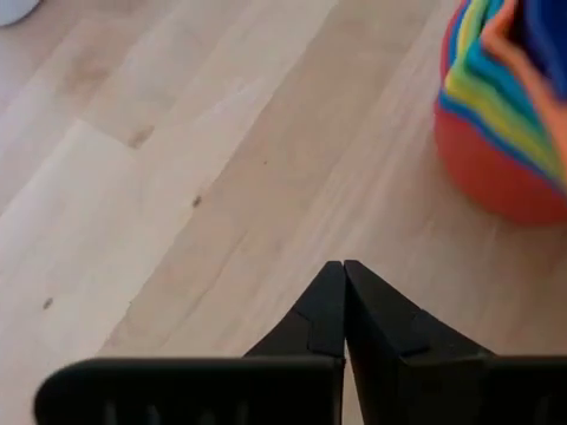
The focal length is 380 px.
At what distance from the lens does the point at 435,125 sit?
6.21 inches

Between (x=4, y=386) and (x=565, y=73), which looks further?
(x=4, y=386)

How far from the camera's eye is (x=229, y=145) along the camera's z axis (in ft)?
0.612

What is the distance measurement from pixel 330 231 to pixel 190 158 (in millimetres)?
78

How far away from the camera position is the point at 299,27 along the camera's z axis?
7.80 inches

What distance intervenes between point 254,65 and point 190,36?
1.76 inches

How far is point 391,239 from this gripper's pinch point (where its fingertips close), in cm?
5.5

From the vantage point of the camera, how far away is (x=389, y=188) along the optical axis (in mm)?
162

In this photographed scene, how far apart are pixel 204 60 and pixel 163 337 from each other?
140 mm

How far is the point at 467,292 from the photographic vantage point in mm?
142

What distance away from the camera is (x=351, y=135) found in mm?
173

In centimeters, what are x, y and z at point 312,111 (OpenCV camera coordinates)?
(1.4, -4.8, 18.2)

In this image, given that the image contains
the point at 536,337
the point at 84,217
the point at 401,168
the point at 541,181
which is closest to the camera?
the point at 541,181

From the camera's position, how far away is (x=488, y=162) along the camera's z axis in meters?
0.117

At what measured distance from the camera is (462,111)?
0.108 metres

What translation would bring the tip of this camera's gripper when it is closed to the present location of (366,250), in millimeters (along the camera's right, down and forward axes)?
(17, -4, 48)

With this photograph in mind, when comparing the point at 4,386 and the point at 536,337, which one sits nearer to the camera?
the point at 536,337

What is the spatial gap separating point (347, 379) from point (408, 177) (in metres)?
0.086

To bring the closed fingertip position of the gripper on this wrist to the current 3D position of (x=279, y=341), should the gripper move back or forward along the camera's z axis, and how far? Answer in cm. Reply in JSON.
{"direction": "back", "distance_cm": 4.6}

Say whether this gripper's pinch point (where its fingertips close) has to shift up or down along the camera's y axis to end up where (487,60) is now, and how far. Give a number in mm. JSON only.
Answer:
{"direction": "up", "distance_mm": 61}

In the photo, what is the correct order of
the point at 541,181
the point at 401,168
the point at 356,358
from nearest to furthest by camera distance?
the point at 356,358
the point at 541,181
the point at 401,168

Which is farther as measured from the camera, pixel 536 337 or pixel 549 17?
pixel 536 337

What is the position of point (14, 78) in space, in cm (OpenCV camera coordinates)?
(-15.7, -7.9, 23.5)

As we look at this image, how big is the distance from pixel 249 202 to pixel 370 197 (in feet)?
0.177

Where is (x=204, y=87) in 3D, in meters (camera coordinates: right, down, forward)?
(-0.040, -0.064, 0.200)

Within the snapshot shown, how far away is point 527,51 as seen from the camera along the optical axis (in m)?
0.096
